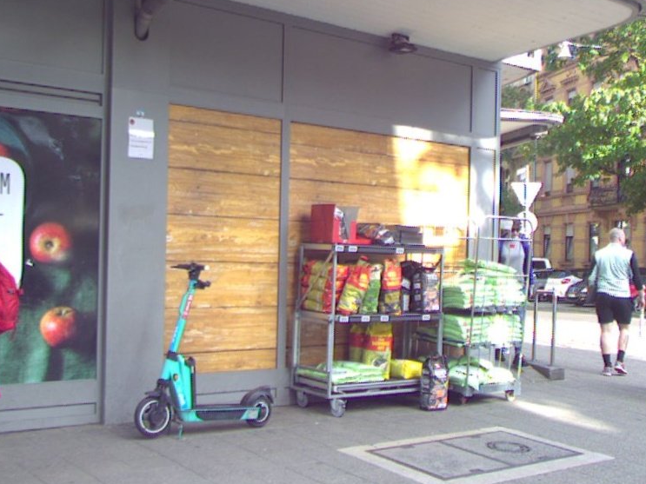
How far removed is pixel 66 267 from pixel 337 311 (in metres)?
2.29

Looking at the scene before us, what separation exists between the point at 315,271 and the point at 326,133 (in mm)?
1292

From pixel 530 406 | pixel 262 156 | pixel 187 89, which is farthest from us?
pixel 530 406

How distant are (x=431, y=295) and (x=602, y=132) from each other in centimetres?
2551

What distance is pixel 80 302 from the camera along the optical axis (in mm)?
6442

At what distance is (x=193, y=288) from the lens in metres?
6.24

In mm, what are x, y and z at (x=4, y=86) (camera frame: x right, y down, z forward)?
(-2290, -1074, 6107)

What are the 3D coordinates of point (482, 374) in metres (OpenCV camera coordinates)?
(1.48, 1.20, 8.12)

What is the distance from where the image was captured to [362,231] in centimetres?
786

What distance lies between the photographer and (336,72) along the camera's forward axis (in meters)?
8.04

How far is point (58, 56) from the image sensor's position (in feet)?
20.8

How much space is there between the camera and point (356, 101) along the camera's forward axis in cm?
815

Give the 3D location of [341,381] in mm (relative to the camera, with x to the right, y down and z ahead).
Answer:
(146, 1141, 7350)

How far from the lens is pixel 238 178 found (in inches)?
289

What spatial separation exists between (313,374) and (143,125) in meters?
2.53

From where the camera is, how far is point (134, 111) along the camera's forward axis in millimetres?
6643

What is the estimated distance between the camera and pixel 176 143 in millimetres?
6983

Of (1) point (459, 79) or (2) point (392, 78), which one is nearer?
(2) point (392, 78)

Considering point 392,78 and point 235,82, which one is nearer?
point 235,82

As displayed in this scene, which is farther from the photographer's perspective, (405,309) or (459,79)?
(459,79)

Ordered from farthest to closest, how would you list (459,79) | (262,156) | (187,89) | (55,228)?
(459,79), (262,156), (187,89), (55,228)

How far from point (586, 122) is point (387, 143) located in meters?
24.0

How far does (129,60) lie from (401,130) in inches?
116
